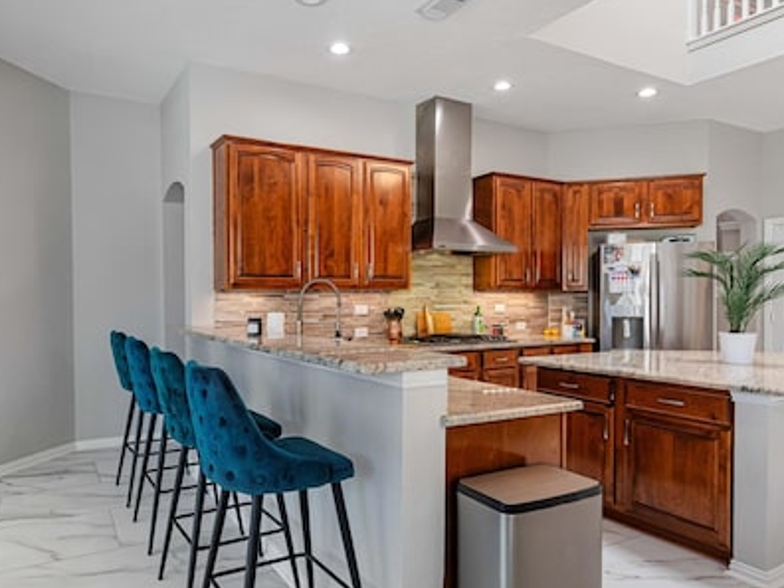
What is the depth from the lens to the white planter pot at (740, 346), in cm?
323.2
